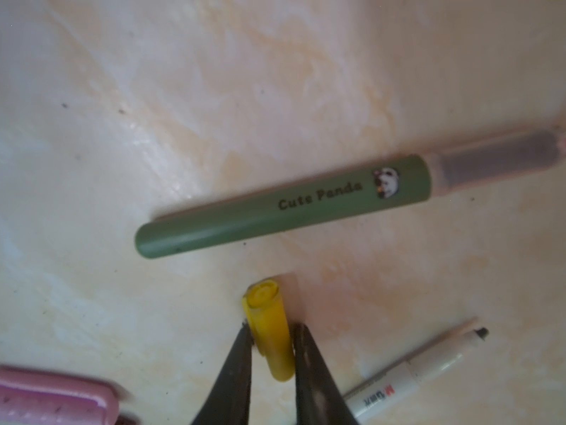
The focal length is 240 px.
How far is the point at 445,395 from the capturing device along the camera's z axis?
0.125m

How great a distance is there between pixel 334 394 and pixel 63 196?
0.302 feet

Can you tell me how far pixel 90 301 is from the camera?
86 mm

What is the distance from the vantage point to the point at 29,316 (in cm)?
8.8

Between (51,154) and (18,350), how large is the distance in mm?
91

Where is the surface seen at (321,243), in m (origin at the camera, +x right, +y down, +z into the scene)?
(0.013, 0.010, 0.079)

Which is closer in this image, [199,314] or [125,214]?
[125,214]

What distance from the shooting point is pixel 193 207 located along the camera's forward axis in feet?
0.232

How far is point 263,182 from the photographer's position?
0.224 ft

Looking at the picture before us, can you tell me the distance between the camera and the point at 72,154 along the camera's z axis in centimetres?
6.2

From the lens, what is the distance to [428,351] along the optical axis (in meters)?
0.103

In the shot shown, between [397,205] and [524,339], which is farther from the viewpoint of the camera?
[524,339]

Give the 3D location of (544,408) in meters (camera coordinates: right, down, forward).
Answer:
(0.136, 0.096, 0.135)

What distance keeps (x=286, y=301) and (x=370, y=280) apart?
31 mm

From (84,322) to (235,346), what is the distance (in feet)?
0.207

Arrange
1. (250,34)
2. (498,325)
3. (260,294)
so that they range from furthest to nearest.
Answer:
(498,325), (260,294), (250,34)

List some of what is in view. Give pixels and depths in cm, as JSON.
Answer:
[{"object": "short yellow plastic pen cap", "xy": [266, 305], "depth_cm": 7.8}, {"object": "dark green pen", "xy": [282, 209], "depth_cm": 6.3}, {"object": "pink cap", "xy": [39, 396], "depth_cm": 10.1}]

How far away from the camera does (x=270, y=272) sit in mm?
84
